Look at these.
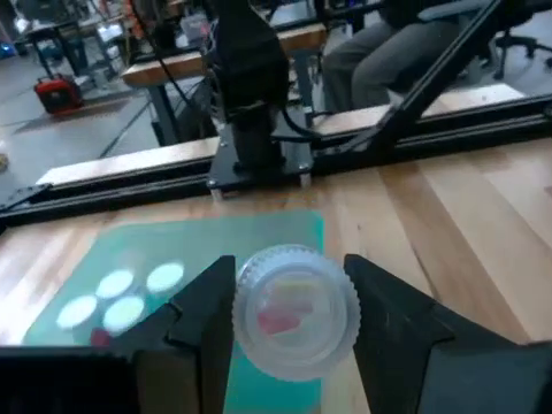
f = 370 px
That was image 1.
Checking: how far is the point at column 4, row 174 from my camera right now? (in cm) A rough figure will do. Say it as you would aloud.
three hundred seventeen centimetres
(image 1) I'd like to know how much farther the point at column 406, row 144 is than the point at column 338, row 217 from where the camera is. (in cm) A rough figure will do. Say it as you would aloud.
six centimetres
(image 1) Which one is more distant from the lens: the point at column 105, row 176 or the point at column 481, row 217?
the point at column 105, row 176
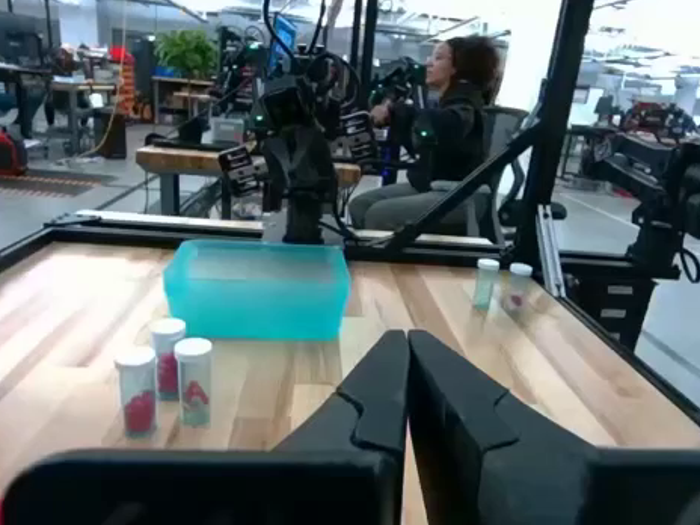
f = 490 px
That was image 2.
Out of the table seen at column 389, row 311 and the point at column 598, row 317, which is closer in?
the table seen at column 389, row 311
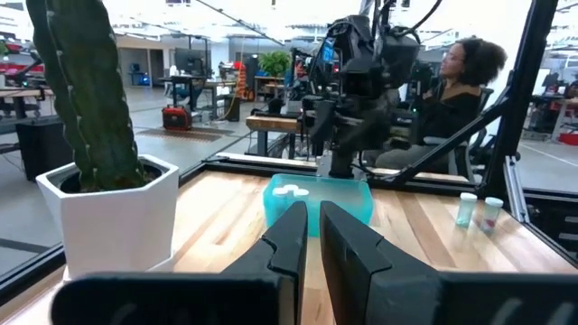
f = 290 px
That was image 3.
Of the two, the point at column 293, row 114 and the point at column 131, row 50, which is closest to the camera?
the point at column 293, row 114
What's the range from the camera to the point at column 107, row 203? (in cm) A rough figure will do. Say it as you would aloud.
twenty-nine centimetres
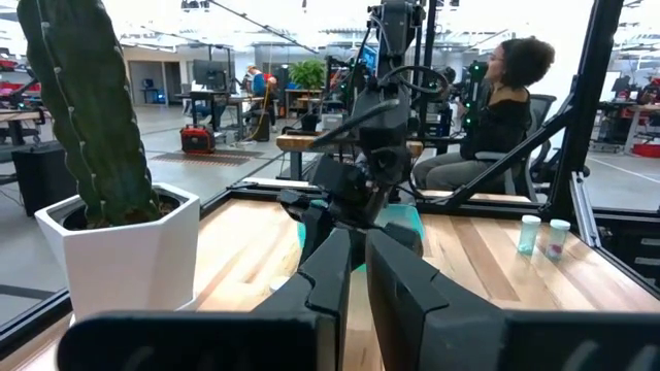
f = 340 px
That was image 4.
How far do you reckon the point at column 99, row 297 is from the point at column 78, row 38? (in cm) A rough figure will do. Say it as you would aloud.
twenty-three centimetres
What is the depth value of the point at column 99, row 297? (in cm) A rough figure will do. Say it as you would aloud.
thirty-one centimetres
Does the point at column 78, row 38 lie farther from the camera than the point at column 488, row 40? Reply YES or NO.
NO
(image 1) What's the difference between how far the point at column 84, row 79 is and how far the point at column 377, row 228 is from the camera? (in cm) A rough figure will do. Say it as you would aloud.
four hundred fifty-seven centimetres
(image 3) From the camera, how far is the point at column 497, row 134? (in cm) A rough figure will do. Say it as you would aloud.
sixty-seven centimetres
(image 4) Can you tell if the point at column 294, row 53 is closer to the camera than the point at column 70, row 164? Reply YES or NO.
NO
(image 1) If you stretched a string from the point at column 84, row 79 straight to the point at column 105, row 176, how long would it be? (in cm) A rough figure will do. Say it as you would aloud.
five hundred twenty-five centimetres
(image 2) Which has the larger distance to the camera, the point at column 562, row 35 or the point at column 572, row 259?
the point at column 572, row 259
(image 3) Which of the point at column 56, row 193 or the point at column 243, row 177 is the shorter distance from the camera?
the point at column 56, row 193
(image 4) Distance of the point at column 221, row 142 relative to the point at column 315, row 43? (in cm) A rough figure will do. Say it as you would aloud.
two hundred nineteen centimetres
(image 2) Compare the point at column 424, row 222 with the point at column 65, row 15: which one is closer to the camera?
the point at column 424, row 222
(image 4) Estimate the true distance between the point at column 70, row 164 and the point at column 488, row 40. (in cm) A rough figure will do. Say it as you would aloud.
four hundred seventy-three centimetres
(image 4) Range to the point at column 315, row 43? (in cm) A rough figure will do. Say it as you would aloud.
four hundred seventy-six centimetres
